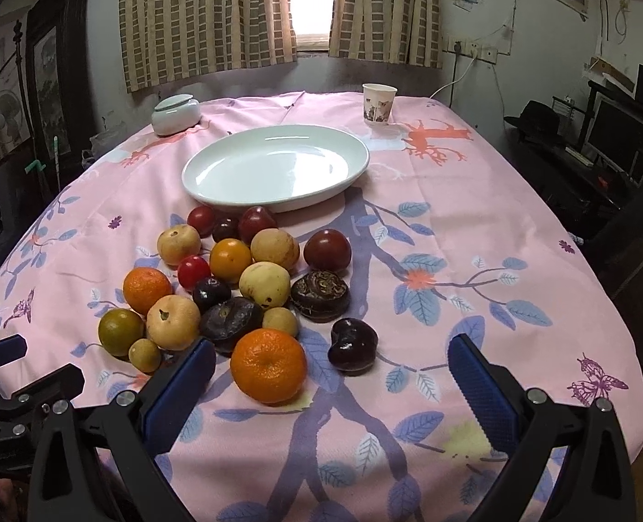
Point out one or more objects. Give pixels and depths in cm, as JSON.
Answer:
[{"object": "dark plum", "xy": [352, 345], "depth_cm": 16.8}, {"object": "oval white plate", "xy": [274, 167], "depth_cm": 38.5}, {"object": "paper cup", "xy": [379, 103], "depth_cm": 49.1}, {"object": "lidded white jar", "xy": [175, 115], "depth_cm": 55.5}]

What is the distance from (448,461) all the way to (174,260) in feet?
0.879

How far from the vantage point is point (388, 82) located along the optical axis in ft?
3.448

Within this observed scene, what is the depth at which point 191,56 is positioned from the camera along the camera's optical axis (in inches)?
38.10

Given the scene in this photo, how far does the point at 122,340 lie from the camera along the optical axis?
16.7 cm

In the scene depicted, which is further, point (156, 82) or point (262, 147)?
point (156, 82)

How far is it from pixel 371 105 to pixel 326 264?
0.434 meters

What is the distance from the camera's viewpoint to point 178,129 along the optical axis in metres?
0.581

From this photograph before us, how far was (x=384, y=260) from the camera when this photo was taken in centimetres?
24.8

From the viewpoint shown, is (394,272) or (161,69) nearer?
(394,272)

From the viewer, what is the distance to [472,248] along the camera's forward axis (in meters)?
0.251

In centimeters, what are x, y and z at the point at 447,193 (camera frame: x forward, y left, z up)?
(32.2, -15.8, 8.6)

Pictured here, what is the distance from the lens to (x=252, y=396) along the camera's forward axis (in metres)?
0.149

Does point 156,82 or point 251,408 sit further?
point 156,82

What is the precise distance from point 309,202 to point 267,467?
243 millimetres

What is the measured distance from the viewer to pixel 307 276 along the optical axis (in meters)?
0.214

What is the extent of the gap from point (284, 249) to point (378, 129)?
39.7cm

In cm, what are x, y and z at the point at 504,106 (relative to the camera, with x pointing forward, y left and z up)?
(100.3, -89.1, 75.9)
